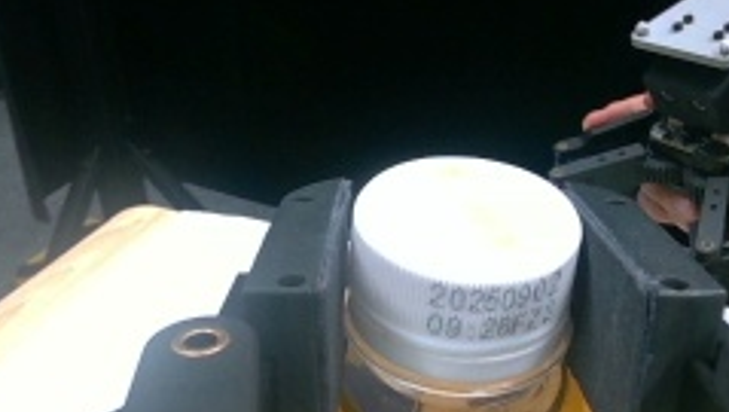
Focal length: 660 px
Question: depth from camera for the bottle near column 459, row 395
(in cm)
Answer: 9.1 cm.

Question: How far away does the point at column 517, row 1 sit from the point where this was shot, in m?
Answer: 1.056 m.

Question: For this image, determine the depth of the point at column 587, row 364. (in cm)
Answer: 9.2 cm.

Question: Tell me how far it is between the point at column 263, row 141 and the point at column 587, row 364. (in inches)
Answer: 53.1 in.

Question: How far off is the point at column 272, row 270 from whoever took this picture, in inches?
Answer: 3.3 in.

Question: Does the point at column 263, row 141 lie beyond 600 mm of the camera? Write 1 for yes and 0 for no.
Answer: 1

